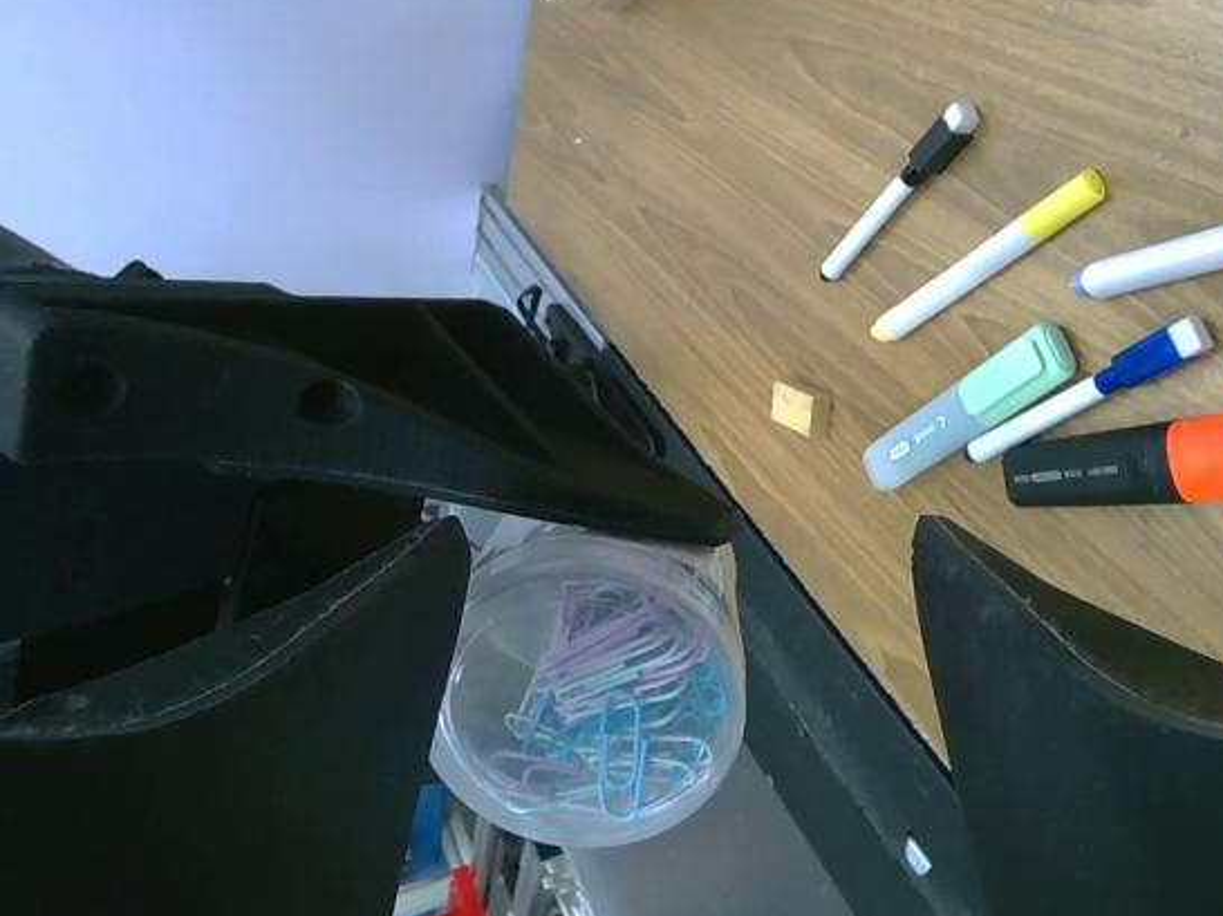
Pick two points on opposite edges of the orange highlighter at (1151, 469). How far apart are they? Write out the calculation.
Real size ≈ 2.5 cm
Edge pixels: (1148, 426), (1155, 502)
Apparent size = √((1155 − 1148)² + (502 − 426)²) = 76 px
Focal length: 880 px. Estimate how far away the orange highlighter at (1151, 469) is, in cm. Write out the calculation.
Depth = focal length × real size / apparent size = 880 × 2.5 / 76 = 28.9 cm
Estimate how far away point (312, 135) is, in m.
0.740
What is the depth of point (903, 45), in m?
0.381
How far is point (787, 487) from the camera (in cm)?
48.8
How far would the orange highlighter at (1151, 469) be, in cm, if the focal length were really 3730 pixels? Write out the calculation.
Depth = focal length × real size / apparent size = 3730 × 2.5 / 76 = 122.7 cm
